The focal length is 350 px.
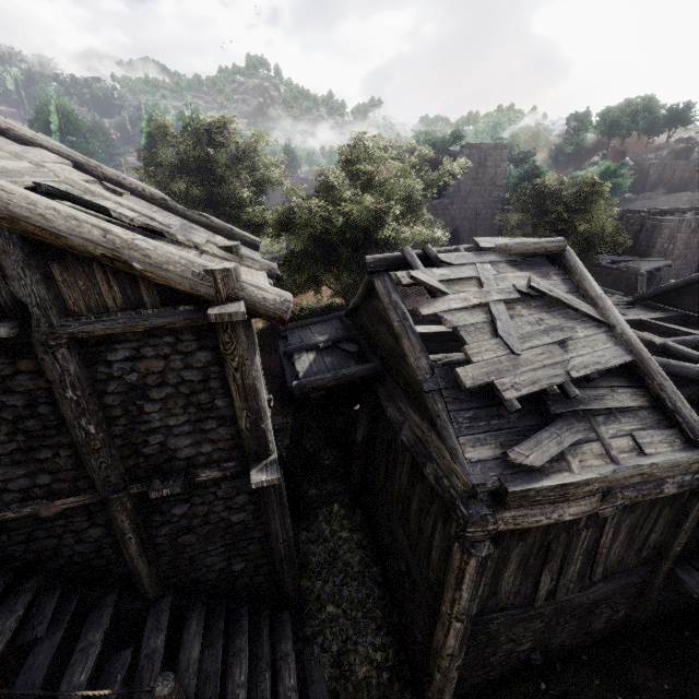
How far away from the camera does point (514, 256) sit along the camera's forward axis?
28.2 feet

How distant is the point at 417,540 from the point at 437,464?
1.96 meters

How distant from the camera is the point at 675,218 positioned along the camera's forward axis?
2700 cm

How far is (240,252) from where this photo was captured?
7.49 m

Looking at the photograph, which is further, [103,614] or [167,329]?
[103,614]

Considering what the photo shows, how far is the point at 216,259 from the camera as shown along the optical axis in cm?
627

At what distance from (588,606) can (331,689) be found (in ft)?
18.5

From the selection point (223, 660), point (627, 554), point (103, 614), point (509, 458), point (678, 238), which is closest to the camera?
point (509, 458)

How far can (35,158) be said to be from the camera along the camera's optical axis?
643cm

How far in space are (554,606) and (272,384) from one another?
11.6 m

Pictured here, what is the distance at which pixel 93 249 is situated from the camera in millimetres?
4516

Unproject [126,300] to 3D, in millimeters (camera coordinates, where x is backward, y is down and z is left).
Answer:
(-4984, -693, 3185)

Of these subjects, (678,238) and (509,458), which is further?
(678,238)

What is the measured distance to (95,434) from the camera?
211 inches

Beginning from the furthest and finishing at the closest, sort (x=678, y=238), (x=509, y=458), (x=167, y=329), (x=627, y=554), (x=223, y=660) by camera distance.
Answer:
1. (x=678, y=238)
2. (x=223, y=660)
3. (x=627, y=554)
4. (x=509, y=458)
5. (x=167, y=329)

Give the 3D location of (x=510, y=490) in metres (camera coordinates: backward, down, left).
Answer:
(-5.40, 2.19, -2.49)

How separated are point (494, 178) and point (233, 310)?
28.8 m

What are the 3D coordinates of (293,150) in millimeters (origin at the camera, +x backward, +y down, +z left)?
(-75438, -43023, 12141)

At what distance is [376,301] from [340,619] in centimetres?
774

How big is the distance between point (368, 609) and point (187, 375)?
732 cm

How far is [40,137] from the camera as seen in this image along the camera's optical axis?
7.50m

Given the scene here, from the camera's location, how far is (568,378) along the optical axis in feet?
21.2
